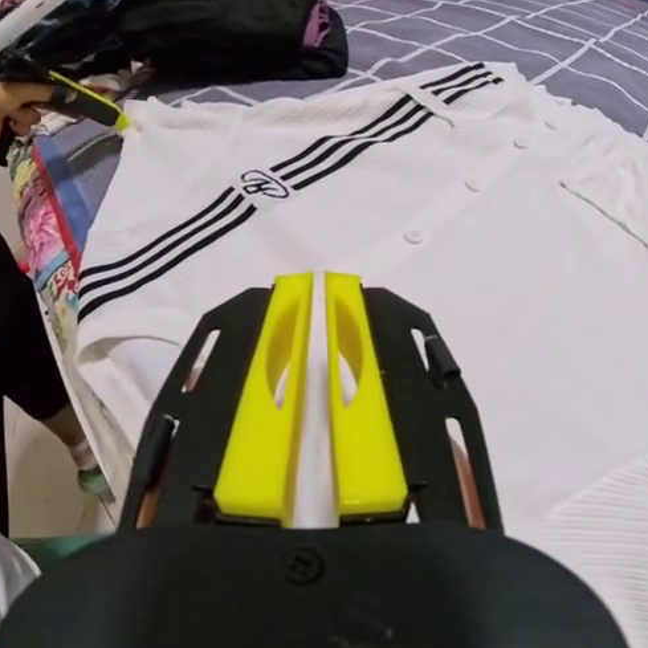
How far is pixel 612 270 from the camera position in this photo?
0.289 metres

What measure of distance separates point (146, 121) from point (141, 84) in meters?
0.230

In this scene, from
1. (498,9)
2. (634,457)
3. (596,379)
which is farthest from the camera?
(498,9)

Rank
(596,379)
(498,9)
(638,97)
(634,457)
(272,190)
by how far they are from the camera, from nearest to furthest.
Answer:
(634,457) → (596,379) → (272,190) → (638,97) → (498,9)

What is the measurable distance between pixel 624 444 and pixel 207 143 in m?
0.539

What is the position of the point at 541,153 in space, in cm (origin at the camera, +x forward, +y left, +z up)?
(37.2, -26.5, 20.1)

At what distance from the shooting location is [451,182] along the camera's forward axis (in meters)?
0.361

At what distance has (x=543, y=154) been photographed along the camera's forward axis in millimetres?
370

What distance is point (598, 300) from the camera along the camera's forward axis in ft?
0.908

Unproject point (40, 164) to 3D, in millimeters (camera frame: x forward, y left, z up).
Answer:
(480, 482, 253)

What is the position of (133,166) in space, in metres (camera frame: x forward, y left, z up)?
(0.418, 0.251, 0.200)

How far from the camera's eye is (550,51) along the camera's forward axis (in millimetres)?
537

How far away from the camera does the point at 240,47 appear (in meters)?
0.476

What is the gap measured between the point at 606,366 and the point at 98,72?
0.880m

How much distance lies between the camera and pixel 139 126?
0.468 meters

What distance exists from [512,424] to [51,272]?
496mm

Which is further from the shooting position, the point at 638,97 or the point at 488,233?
the point at 638,97

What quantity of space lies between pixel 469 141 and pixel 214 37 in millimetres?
425

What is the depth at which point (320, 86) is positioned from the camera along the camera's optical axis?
49.0 centimetres

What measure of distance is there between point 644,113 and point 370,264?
601mm

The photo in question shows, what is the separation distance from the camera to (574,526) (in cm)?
19.8

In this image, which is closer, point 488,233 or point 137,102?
point 488,233

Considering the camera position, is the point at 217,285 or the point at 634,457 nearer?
the point at 634,457
